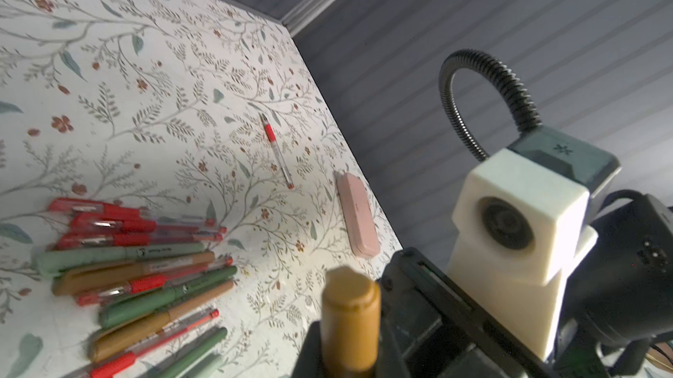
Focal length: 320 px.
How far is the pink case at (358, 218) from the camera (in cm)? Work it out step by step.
True span ≈ 16.6 cm
Opposite edges: (347, 173), (368, 258)
Span in pixels = √((368 − 347)² + (258 − 173)²) = 88 px
Depth = focal length × true span ÷ span in pixels = 320 × 16.6 ÷ 88 = 60.4 cm
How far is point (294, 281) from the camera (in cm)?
44.5
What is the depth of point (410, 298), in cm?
14.4
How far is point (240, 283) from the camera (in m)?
0.369
